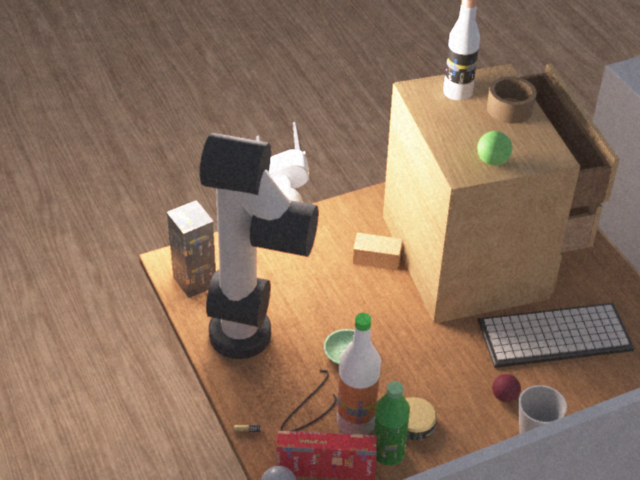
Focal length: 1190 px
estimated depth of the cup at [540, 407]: 232 centimetres
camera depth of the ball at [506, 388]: 234 centimetres
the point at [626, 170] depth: 383 centimetres
